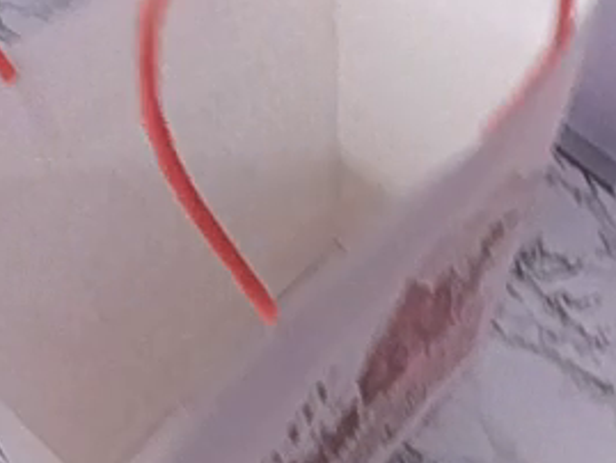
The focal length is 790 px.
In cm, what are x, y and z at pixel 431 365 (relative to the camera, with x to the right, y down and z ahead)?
(5.8, 6.3, 36.5)

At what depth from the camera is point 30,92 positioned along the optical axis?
8.93 inches

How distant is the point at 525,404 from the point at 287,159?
0.663ft

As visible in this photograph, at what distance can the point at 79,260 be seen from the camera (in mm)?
277

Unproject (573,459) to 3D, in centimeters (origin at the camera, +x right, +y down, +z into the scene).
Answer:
(15.0, 12.8, 41.6)

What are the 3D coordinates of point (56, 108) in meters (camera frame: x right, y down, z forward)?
(-0.078, -0.039, 0.238)

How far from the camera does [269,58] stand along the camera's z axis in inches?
12.21

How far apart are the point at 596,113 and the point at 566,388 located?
20.2 cm

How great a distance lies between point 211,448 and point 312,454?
10.2 centimetres

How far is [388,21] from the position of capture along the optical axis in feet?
0.995

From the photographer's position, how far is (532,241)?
49.2 centimetres

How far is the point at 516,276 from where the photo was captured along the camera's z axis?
47.8 cm

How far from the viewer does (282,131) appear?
34.5cm

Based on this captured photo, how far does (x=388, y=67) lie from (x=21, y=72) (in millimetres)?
155

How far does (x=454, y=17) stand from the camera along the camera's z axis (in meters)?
0.276

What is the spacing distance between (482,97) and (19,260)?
17.6 cm

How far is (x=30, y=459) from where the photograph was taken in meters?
0.153
